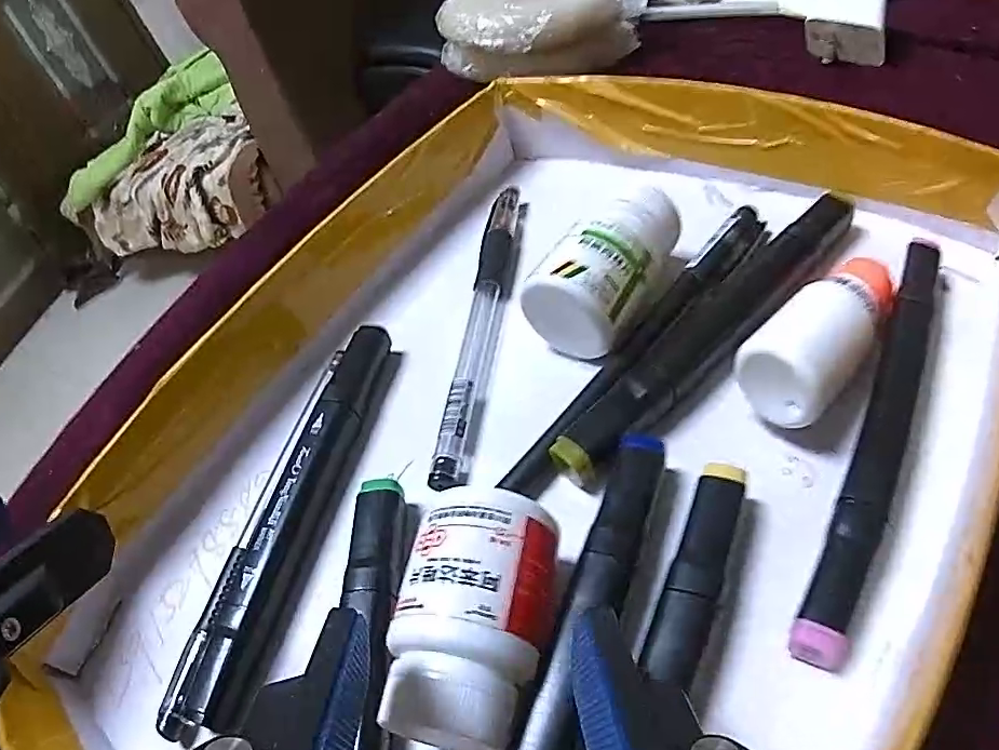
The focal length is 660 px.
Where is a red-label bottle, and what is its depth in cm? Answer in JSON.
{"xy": [474, 594], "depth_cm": 13.6}
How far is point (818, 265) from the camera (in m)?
0.19
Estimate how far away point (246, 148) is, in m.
1.40
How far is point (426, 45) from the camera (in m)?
1.12
